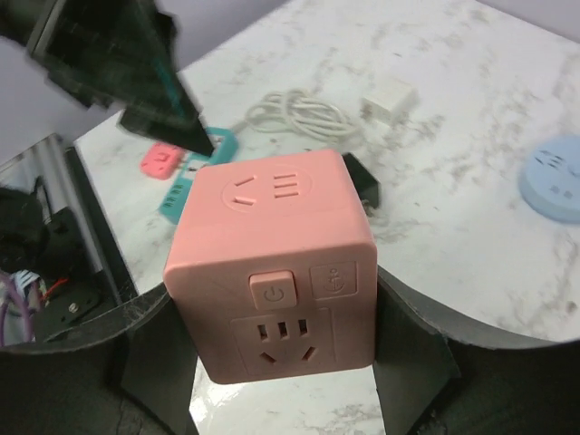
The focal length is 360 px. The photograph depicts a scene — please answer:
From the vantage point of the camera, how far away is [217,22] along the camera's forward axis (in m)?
0.719

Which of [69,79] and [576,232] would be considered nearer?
[69,79]

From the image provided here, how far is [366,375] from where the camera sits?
0.363m

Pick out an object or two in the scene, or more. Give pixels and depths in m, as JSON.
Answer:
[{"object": "black plug", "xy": [363, 186], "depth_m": 0.403}, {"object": "pink cube socket", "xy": [276, 263], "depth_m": 0.095}, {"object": "blue round socket", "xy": [553, 177], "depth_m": 0.385}]

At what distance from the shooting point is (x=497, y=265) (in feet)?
1.258

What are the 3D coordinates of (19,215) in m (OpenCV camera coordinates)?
(-0.319, -0.004, 0.416)

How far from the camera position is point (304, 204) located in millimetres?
109

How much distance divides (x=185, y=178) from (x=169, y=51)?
9.75 inches

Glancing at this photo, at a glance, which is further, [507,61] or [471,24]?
[471,24]

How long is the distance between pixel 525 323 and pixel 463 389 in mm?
364

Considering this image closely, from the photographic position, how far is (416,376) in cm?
8.4

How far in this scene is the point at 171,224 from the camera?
516mm

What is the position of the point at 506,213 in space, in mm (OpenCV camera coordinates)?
(253, -6, 409)

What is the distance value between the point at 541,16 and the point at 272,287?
2.159 ft

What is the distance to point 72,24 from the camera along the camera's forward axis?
0.600ft

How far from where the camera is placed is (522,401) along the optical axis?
51 millimetres

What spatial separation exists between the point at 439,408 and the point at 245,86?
624 mm
